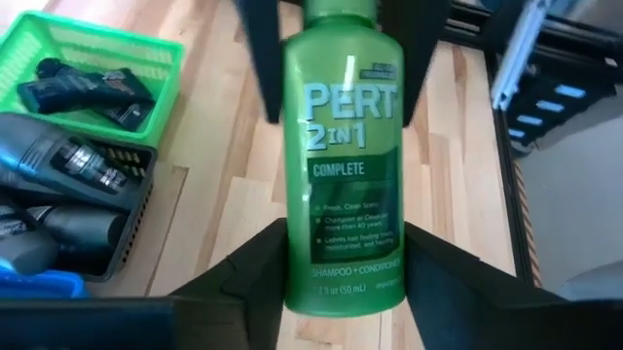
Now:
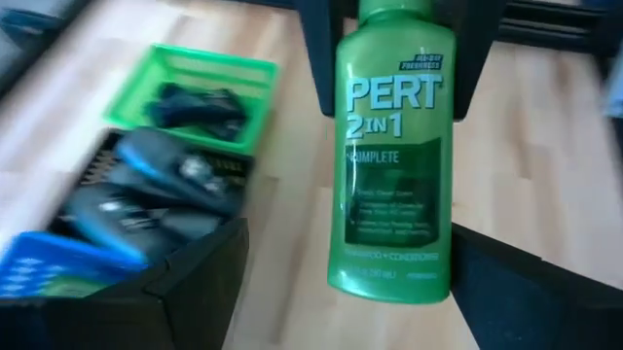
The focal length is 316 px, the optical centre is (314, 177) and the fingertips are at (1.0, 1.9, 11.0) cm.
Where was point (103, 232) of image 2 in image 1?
out of view
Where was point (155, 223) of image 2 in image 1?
[29, 225]
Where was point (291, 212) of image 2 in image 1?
[201, 203]
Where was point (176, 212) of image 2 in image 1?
[62, 210]
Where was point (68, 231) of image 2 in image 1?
out of view
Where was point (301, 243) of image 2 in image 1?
[211, 235]
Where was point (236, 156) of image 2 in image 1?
[134, 146]
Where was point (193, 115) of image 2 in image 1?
[84, 98]
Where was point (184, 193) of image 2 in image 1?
[71, 189]
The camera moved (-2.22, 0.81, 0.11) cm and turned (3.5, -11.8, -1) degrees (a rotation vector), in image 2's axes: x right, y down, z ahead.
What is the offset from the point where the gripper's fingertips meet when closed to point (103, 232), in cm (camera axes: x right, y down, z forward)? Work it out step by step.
Match in image 1: out of view, so can't triangulate
Depth ≈ 23.4 cm
Right of the camera ≈ -15.8 cm
Down from the camera ≈ 4.1 cm
From the fingertips = (right, down, depth) − fingertips = (-15.8, 4.1, 23.4) − (1.0, 1.9, 11.0) = (-16.8, 2.2, 12.4) cm
Between the fingers? no
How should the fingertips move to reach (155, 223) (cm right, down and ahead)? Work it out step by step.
Match in image 1: (29, 225)
Lens distortion: small
Without the rotation = (29, 225) rotated by (-3.5, 11.8, 1) degrees = (127, 233)
Disparity in x = 127 − 155 = -28 px
Pixels from centre = 127 − 314 = -187 px
Depth = (focal length × move right − pixels from centre × move ahead) / disparity = (316 × (-2.22) − (-187) × 0.11) / (-28) = (-701.52 − (-20.57)) / (-28) = -680.95 / (-28) = 24.3 cm
Right of the camera = (x − centre x) × depth / focal length = (155 − 314) × 24.3 / 316 = -12.2 cm
Down from the camera = (y − centre y) × depth / focal length = (223 − 177) × 24.3 / 316 = 3.5 cm
From the fingertips = (right, down, depth) − fingertips = (-12.2, 3.5, 24.3) − (1.0, 1.9, 11.0) = (-13.2, 1.6, 13.3) cm
Between the fingers? no
